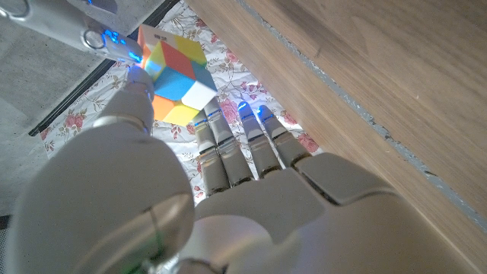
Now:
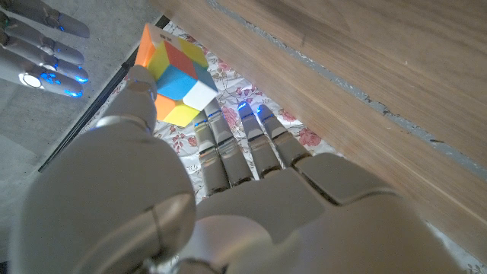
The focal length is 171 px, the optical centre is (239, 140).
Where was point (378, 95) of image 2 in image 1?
[383, 120]
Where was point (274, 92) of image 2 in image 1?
[279, 93]
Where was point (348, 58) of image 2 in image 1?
[361, 80]
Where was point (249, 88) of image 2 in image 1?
[255, 84]
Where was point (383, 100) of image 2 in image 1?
[387, 125]
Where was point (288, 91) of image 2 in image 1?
[293, 95]
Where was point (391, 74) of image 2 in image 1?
[400, 104]
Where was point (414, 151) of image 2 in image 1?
[407, 177]
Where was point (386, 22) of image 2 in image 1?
[406, 55]
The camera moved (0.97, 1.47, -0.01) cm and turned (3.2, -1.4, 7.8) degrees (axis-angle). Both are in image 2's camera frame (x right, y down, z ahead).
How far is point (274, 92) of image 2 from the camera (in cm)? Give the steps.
Match in image 1: (279, 93)
Lens distortion: small
Corrected for the turn = (279, 93) rotated by (-3.2, 1.4, -7.8) degrees = (277, 98)
Disparity in y = 98 - 92 = 6 px, too small to triangulate
Depth ≈ 46.6 cm
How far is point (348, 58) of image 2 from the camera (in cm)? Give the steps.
Match in image 1: (361, 80)
Lens distortion: small, but non-square pixels can throw off triangulation
Depth ≈ 19.9 cm
